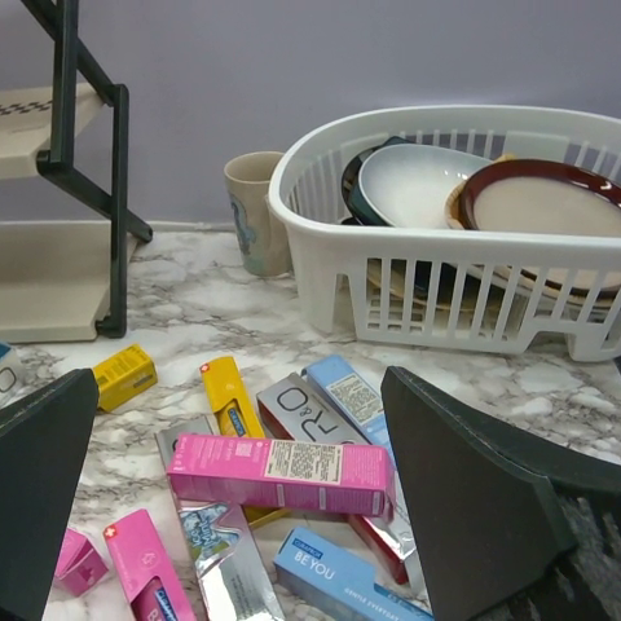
1. Ignoring left-right and up-down, how far ahead of the fingers along the gripper's axis is the teal-blue carton at x=321, y=572? [cm] Number only.
0.5
2. Can you confirm the pink carton at x=217, y=468 lies to the right of the end effector? Yes or no?
No
3. How far must I translate sideways so my jaws align with the teal-blue carton at x=321, y=572? [cm] Number only. Use signs: + is left.
-5.0
4. Which way is the silver carton at x=234, y=582 from the fingertips, left or right, and how far? [cm] Number only. Use signs: + is left.
0.9
5. Depth estimate for the silver carton at x=234, y=582, please. [cm] Number only.
34.4
